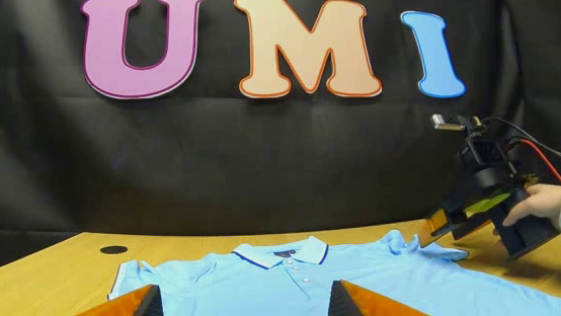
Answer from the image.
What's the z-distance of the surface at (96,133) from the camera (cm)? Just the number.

63.0

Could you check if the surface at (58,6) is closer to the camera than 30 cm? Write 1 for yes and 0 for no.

0

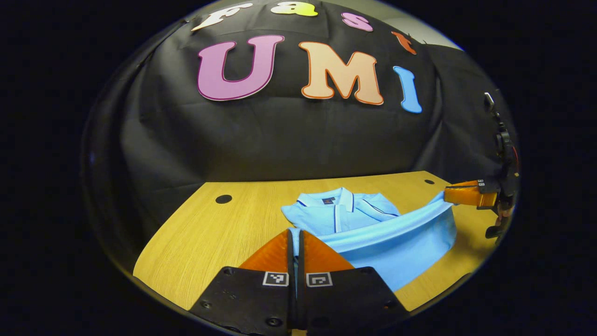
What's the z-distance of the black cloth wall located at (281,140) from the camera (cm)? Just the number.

47.9

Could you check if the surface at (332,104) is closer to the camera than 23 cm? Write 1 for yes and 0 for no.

0

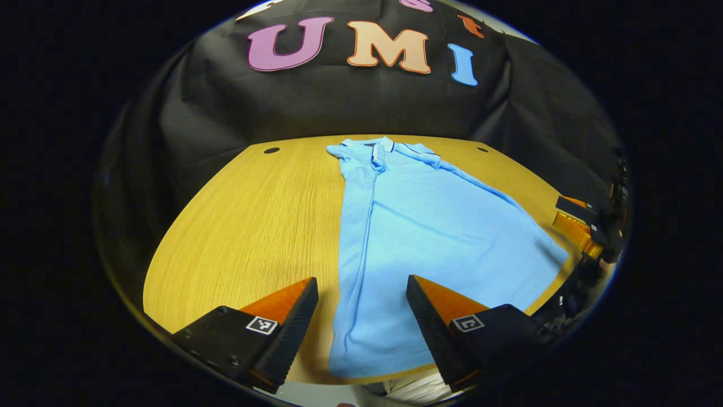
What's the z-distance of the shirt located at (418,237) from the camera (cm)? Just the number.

22.8

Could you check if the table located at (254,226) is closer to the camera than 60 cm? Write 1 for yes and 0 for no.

1

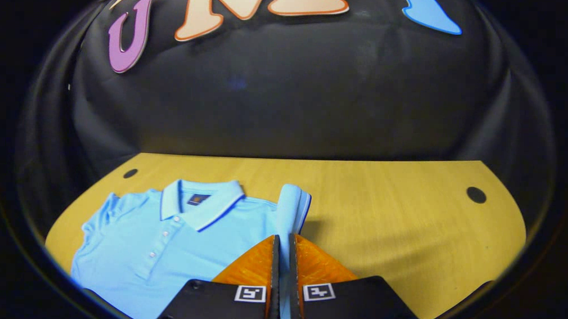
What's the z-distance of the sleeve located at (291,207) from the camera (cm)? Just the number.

15.4

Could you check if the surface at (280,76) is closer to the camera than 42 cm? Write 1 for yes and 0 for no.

1

